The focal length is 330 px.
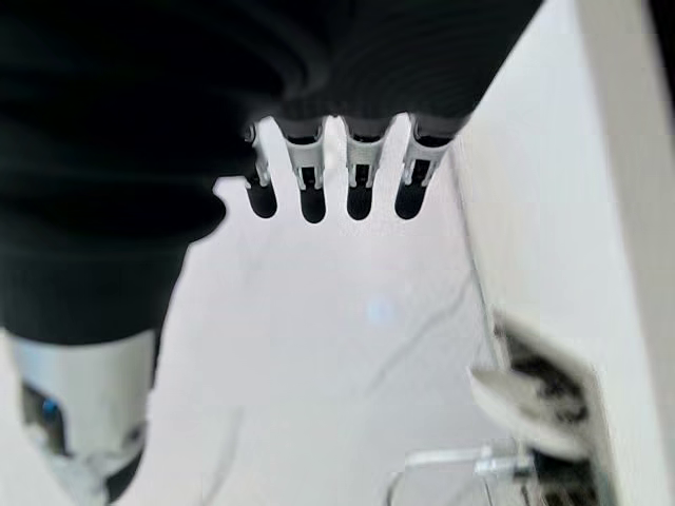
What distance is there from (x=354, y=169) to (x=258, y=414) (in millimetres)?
699

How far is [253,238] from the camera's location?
73.9 cm

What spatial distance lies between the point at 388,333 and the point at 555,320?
36.1cm

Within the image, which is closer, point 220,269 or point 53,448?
point 53,448

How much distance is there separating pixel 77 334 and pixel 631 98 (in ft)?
0.916

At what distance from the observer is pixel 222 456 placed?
2.455 ft

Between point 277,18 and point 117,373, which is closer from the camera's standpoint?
point 277,18

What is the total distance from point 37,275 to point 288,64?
63mm

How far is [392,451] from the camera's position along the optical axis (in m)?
0.692

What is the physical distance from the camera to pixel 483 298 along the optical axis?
641 millimetres

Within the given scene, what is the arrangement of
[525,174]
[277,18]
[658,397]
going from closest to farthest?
1. [277,18]
2. [658,397]
3. [525,174]

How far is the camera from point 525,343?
0.448 m

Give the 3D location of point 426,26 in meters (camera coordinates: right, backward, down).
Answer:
(0.020, -0.065, -0.047)

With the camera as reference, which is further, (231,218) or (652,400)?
(231,218)

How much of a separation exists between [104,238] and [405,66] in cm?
7.2

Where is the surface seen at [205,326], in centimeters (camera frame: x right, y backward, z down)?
(-26.8, -76.6, 13.2)

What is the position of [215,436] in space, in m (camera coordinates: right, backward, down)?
(-0.239, -0.755, 0.379)

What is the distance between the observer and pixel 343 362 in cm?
70.4

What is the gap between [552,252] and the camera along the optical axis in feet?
1.047

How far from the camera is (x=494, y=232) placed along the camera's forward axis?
49.5cm

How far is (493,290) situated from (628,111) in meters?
0.413

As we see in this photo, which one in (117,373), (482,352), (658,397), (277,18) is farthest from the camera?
(482,352)

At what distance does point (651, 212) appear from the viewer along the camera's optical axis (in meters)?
0.191
